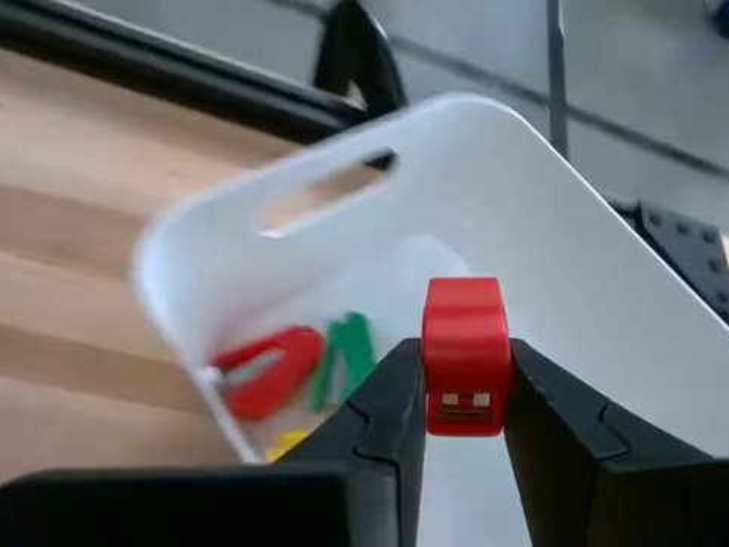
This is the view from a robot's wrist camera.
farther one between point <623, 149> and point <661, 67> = point <661, 67>
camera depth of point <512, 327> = 23 cm
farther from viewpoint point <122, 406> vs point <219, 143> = point <219, 143>
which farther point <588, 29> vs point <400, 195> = point <588, 29>
